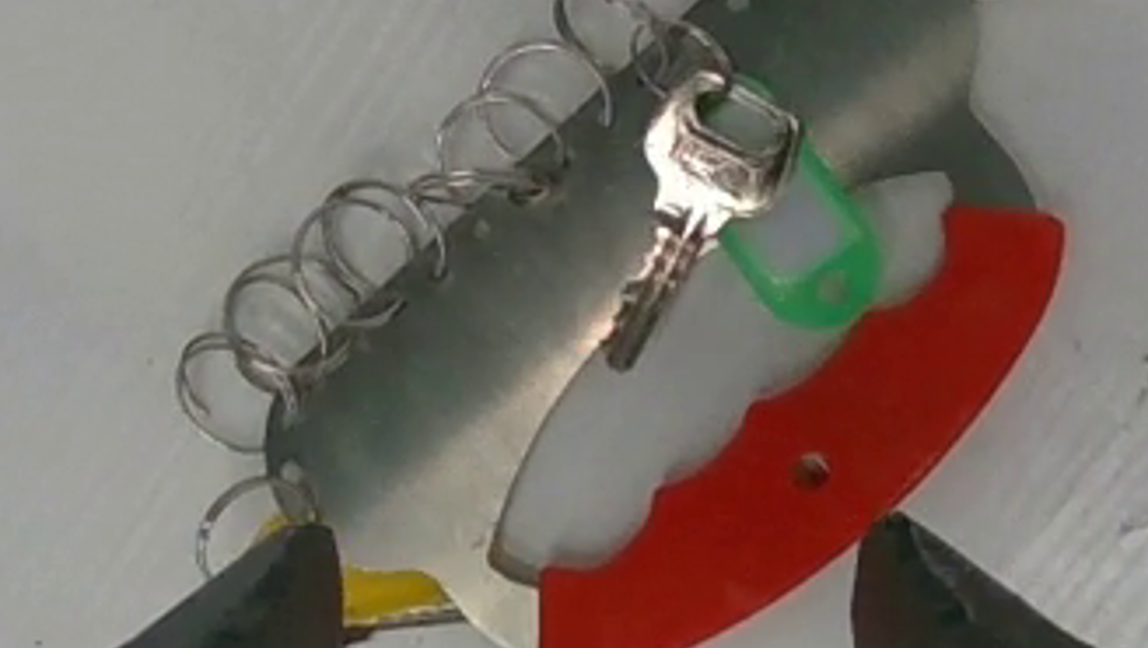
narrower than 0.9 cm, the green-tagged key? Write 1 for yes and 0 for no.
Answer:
0
